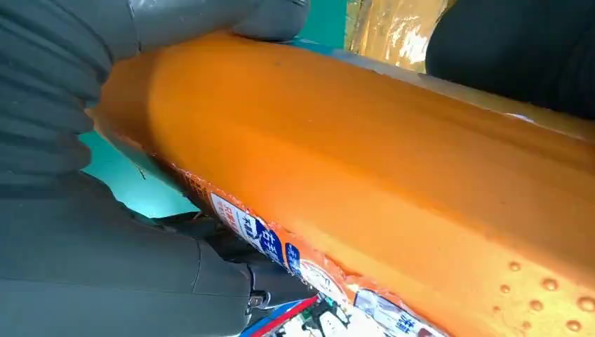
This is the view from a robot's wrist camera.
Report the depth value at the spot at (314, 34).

34.5 centimeters, roughly.

